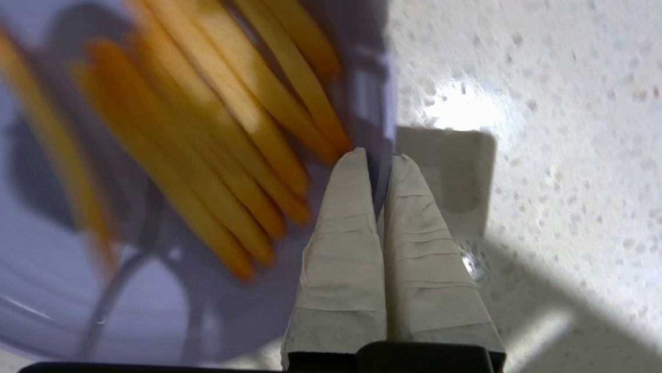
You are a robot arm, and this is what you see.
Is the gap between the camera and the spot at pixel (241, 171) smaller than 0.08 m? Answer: no
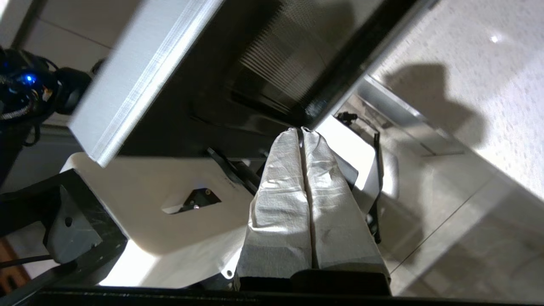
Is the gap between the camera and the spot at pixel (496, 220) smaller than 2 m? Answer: yes
